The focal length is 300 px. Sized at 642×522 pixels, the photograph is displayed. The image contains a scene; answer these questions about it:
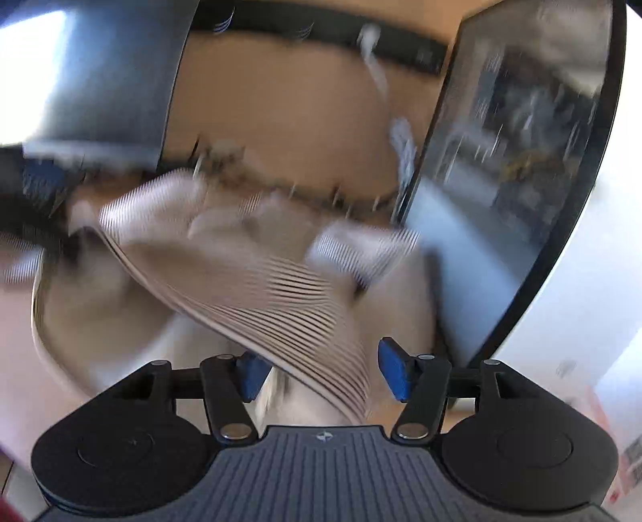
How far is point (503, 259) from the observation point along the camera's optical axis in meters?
0.220

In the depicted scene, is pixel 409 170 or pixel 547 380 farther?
pixel 409 170

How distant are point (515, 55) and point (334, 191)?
1.397 feet

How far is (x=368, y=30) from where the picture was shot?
0.393 meters

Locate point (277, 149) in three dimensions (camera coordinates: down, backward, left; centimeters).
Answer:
(-23.9, -53.4, 10.7)

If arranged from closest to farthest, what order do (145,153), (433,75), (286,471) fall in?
(286,471) → (145,153) → (433,75)

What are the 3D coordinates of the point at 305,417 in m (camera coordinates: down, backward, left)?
(0.112, -0.208, 0.020)

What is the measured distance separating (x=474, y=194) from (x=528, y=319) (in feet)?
0.485

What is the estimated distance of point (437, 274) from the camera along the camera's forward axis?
1.078ft

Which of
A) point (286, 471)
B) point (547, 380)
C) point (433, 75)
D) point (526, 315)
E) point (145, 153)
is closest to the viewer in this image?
point (286, 471)

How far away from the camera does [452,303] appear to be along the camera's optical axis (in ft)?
0.918

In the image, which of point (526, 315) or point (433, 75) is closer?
point (526, 315)

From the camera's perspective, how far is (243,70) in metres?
0.446

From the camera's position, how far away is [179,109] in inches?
18.49

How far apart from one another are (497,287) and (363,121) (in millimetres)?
422

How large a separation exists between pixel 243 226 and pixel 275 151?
0.269 m

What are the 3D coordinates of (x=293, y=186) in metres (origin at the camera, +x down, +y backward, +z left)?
(-0.167, -0.555, 0.074)

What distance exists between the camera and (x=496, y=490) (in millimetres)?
35

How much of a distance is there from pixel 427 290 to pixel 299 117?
39.9cm

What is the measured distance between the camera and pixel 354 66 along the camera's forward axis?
17.65 inches

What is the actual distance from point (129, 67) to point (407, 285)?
18.81 inches

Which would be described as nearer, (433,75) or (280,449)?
(280,449)

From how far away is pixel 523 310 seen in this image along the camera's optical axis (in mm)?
198
